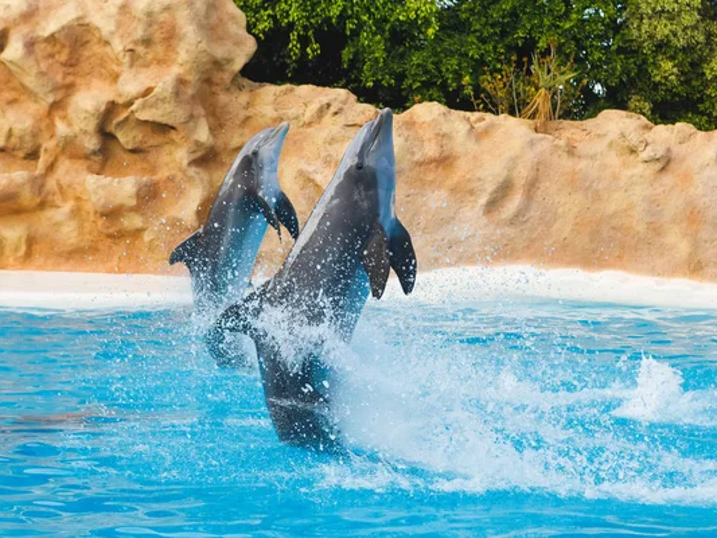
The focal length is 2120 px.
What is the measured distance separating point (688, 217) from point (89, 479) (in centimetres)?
1901

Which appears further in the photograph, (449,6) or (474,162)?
(449,6)

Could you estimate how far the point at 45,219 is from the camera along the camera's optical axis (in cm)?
2692

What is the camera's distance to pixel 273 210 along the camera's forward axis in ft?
48.3

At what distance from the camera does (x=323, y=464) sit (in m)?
10.3

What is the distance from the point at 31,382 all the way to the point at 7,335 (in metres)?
3.27

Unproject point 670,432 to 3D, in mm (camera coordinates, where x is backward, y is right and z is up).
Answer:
(-12229, 1802, -944)

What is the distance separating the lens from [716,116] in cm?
3525

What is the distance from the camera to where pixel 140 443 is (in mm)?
11228

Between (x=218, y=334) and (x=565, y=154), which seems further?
(x=565, y=154)

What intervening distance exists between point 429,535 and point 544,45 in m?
25.5

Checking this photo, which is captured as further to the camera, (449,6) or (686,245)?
(449,6)

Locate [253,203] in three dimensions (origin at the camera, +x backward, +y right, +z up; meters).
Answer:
(-14.58, -0.72, 0.45)

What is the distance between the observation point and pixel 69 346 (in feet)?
55.1

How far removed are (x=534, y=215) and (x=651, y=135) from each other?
2.08 metres

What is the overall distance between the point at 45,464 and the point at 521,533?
9.48 feet

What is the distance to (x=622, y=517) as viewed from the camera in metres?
9.06

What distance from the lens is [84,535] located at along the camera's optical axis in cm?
851

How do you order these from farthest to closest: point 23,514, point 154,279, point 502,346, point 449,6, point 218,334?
point 449,6 > point 154,279 > point 502,346 > point 218,334 > point 23,514

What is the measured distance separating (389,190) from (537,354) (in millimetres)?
6246

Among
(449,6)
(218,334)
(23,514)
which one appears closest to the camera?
(23,514)

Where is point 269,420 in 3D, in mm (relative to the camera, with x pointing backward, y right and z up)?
(-12115, -508, -867)

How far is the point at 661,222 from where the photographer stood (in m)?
28.1
